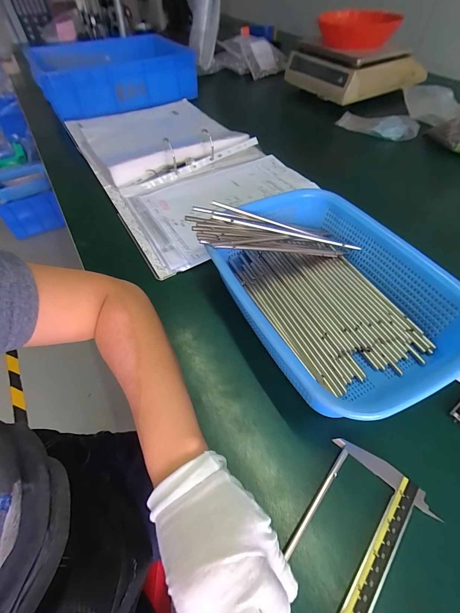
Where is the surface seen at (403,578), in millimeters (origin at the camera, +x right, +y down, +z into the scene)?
(129, 202, 207)

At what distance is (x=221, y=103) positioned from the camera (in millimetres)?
973

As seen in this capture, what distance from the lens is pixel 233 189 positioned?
0.523 meters

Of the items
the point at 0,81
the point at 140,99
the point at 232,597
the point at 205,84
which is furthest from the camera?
the point at 0,81

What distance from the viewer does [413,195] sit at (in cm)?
73.0

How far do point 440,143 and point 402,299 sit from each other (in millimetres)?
499

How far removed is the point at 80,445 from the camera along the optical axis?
0.398 metres

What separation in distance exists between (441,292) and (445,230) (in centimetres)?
58.3

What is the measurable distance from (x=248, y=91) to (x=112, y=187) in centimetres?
67.4

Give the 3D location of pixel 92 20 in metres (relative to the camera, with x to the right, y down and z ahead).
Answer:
(-0.402, -0.838, 0.814)

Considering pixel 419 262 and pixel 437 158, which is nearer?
pixel 419 262

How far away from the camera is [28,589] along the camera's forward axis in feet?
0.847

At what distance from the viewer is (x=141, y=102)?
701 millimetres

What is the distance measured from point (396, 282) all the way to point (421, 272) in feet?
0.119

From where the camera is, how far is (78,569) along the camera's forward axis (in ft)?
0.925

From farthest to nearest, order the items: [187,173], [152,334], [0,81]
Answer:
1. [0,81]
2. [187,173]
3. [152,334]

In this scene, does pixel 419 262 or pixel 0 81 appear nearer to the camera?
pixel 419 262

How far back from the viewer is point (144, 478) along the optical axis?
40.0 cm

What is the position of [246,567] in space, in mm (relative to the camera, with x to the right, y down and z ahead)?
(10, 158, 169)

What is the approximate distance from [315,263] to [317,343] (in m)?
0.133

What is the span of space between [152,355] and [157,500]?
11.3 cm

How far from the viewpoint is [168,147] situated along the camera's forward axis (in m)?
0.496

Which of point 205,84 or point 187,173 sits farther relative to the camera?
point 205,84
